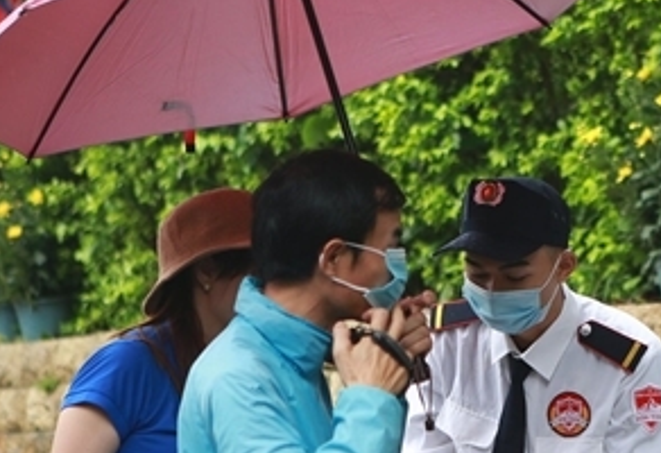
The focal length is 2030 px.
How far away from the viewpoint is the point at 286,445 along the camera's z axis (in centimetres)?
358

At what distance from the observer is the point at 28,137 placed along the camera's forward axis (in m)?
5.13

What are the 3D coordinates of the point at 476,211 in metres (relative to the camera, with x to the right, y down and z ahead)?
(0.36, -0.04, 4.93)

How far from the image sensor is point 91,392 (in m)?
4.39

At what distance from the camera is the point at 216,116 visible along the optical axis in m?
5.38

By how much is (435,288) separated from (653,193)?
52.5 inches

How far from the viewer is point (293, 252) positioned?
3.83 m

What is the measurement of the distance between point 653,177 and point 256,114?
2803 millimetres

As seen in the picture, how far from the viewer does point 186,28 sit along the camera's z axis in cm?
521

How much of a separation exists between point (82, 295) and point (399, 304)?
746cm

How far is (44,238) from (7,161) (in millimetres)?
539

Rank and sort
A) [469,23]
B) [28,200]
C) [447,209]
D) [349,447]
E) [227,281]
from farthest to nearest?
1. [28,200]
2. [447,209]
3. [469,23]
4. [227,281]
5. [349,447]

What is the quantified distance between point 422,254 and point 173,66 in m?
3.76

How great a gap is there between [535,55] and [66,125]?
4085 millimetres

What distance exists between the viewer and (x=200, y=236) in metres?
4.54

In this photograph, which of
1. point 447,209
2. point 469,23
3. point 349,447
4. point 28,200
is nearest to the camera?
point 349,447

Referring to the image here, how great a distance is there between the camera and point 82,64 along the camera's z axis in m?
5.04

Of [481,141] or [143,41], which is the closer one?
[143,41]

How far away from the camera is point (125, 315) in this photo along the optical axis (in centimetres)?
1069

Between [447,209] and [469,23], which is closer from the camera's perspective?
[469,23]

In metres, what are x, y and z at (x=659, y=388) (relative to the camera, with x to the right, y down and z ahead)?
(0.81, 0.40, 4.95)

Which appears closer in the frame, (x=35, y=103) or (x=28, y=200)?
(x=35, y=103)

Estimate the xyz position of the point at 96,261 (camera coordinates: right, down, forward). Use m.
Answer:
(-1.26, 0.19, 10.97)
